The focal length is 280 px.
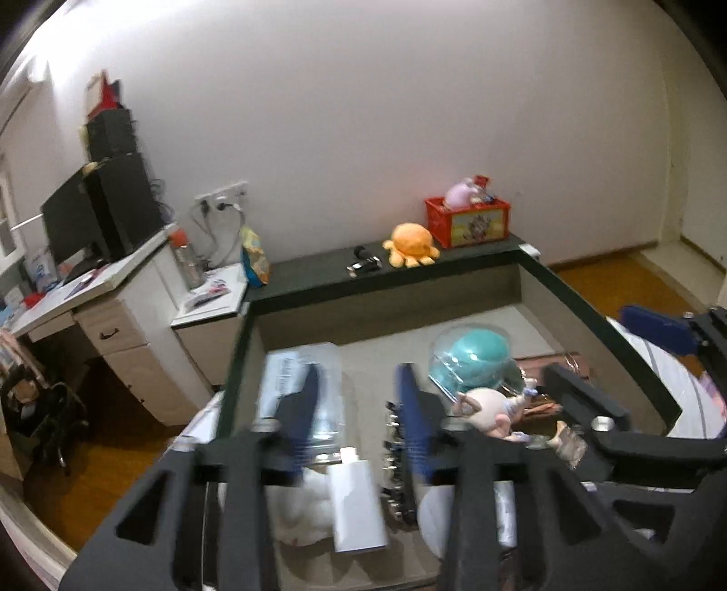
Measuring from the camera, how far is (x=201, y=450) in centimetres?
6.2

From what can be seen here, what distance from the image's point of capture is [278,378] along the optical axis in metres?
0.191

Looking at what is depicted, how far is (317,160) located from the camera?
1.011 meters

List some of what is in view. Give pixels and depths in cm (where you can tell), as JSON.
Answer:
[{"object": "clear package", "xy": [296, 368]}, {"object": "dark-rimmed bin", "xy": [586, 314], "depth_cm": 16.6}, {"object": "tin", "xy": [564, 364]}, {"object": "white block", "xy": [357, 496], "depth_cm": 11.0}, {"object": "orange plush", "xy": [411, 243], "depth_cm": 96.0}, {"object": "clear dome", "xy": [473, 355]}]

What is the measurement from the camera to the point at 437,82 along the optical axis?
874 millimetres

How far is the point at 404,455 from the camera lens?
0.468ft

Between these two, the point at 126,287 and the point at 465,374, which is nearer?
the point at 465,374

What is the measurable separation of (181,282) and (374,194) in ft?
2.934

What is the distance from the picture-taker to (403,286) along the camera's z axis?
0.254 metres

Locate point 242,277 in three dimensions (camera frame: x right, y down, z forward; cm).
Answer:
(-45.5, -8.9, 104.8)

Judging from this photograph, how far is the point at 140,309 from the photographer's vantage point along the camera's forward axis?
71.8 cm

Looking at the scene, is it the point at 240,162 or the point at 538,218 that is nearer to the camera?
the point at 240,162

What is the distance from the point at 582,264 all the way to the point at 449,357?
6.631 feet

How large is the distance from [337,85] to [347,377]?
3.580 feet

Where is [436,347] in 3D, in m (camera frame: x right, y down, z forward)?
(0.061, 0.037, 0.207)

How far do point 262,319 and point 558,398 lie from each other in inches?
9.22

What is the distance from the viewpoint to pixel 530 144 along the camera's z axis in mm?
1047

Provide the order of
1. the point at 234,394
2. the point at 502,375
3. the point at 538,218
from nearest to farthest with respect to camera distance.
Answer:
the point at 502,375 → the point at 234,394 → the point at 538,218
